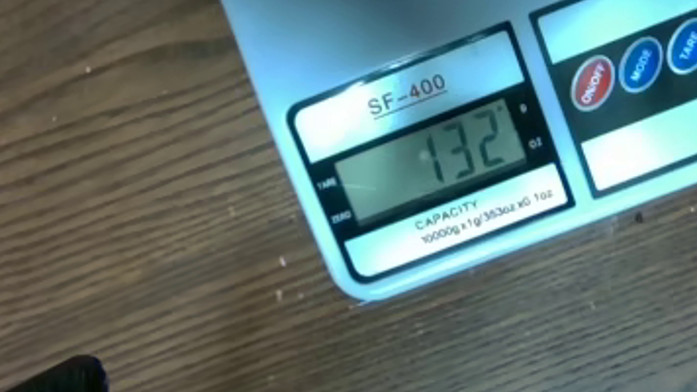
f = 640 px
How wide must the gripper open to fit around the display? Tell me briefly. Measured across, the display comes to 0.02 meters.
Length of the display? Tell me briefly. The longest visible dimension of the display is 0.05 meters.
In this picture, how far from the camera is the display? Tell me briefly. From the viewpoint of this photo, the display is 0.18 meters away.
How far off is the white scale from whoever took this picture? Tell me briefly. Seen from the camera, the white scale lies at a depth of 0.18 meters.
